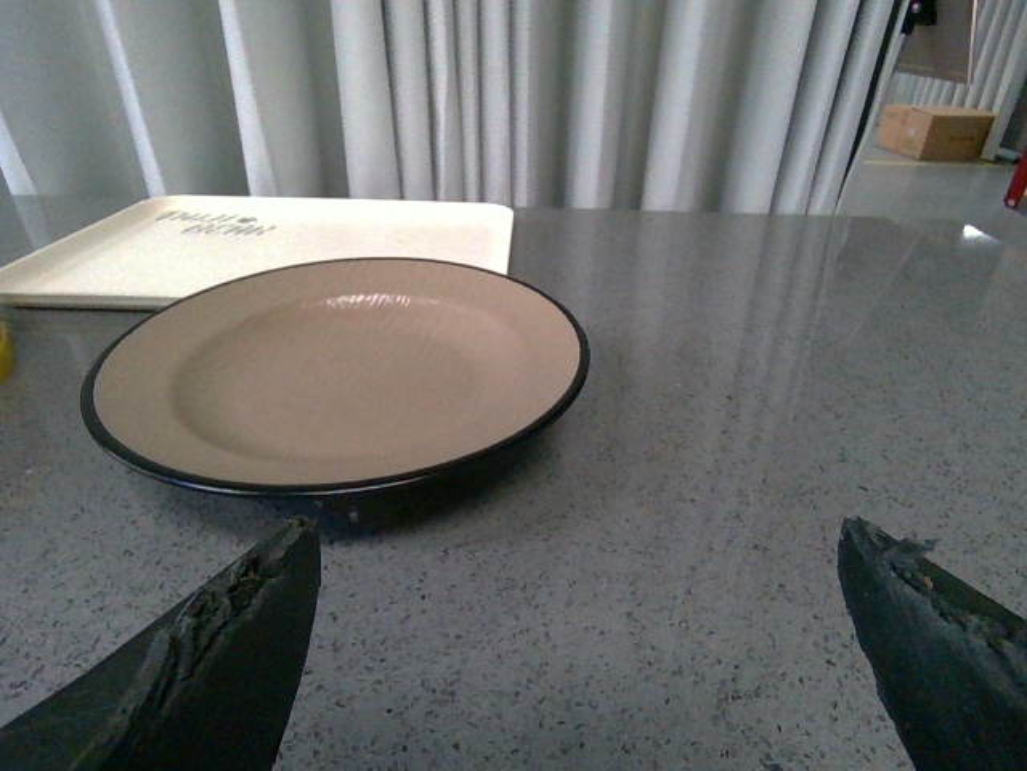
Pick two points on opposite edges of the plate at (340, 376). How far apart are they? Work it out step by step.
Physical size ≈ 21.2 cm
Opposite edges: (82, 398), (588, 356)
Size in the image = √((588 − 82)² + (398 − 356)²) = 508 px
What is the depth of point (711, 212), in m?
0.717
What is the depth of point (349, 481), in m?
0.215
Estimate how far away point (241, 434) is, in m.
0.291
